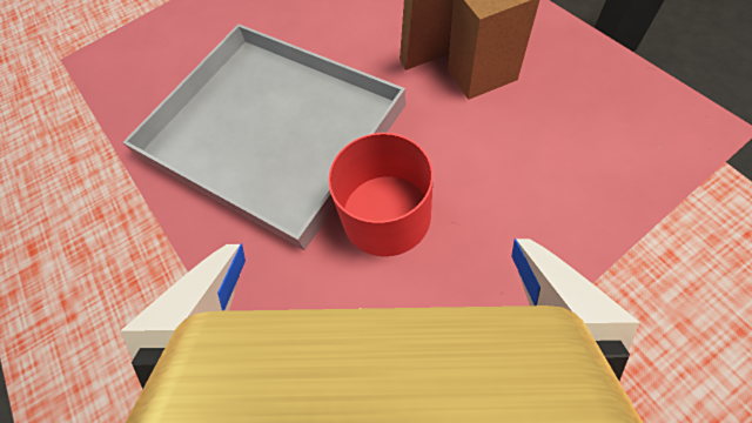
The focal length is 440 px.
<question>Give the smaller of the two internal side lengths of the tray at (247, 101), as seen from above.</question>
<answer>16.1 cm.</answer>
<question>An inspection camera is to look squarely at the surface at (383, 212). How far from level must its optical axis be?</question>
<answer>90 deg.</answer>
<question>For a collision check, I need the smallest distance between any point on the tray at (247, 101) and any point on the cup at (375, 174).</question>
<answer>0.5 cm.</answer>
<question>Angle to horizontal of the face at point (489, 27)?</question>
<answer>90 deg.</answer>
